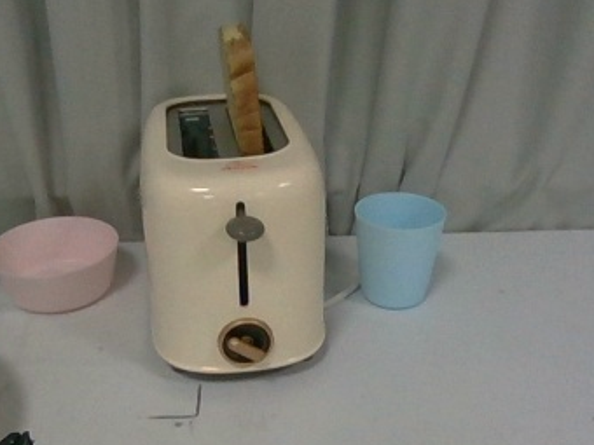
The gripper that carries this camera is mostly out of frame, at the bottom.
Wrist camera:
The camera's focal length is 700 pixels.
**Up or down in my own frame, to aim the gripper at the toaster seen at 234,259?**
down

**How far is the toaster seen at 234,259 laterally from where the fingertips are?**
left by 0.7cm

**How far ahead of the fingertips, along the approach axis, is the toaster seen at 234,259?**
33.6cm

